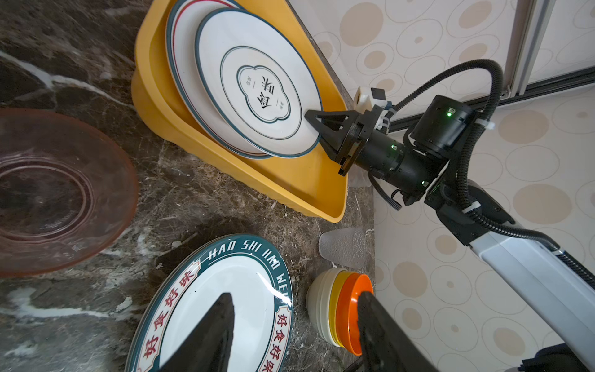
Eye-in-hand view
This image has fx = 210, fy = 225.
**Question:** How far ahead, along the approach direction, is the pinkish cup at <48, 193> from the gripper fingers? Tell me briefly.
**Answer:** Something like 7.5 centimeters.

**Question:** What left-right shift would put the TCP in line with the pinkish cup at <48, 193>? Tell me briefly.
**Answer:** 17.8 centimeters to the left, more or less.

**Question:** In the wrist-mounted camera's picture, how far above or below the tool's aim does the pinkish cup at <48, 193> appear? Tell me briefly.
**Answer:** 1.5 centimeters up in the wrist view.

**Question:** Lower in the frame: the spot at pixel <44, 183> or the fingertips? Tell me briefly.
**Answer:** The fingertips are lower in the frame.

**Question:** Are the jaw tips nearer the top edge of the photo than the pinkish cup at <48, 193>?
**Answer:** No.

